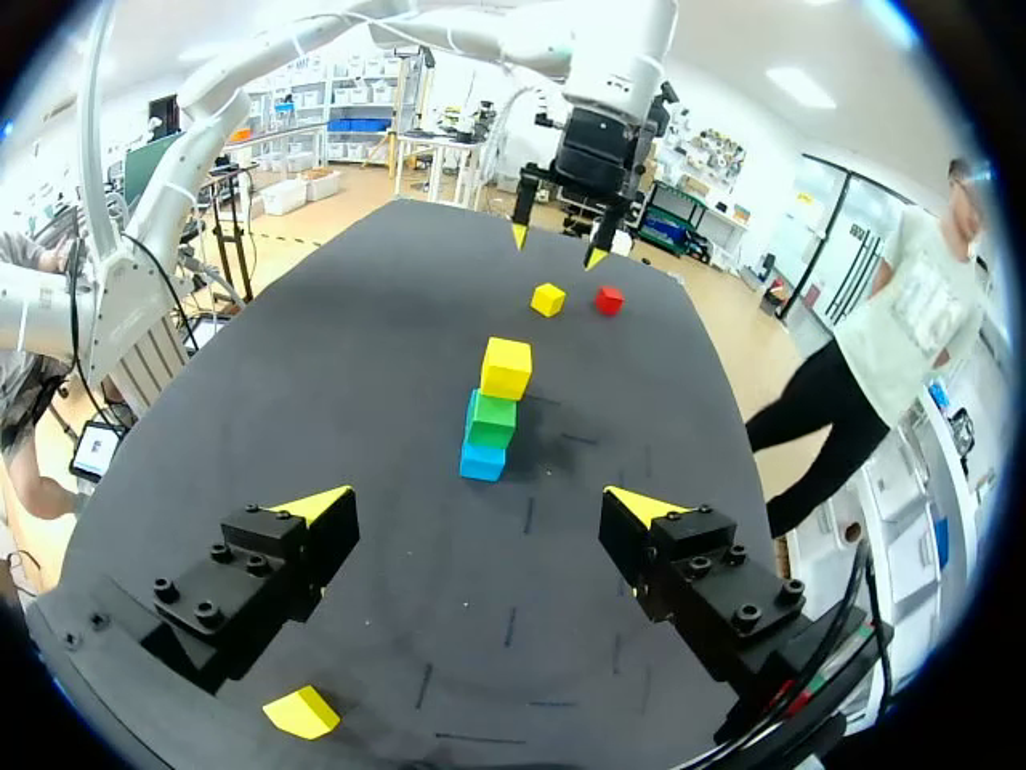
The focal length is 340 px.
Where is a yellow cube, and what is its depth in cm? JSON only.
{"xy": [507, 360], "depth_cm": 23.1}
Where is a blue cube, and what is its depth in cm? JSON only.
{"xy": [483, 464], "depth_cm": 24.5}
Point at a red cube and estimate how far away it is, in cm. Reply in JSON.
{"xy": [606, 300], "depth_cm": 46.8}
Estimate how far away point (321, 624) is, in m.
0.154
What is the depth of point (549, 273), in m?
0.535
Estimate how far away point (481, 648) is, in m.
0.166
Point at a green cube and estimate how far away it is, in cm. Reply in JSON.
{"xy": [489, 416], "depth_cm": 23.3}
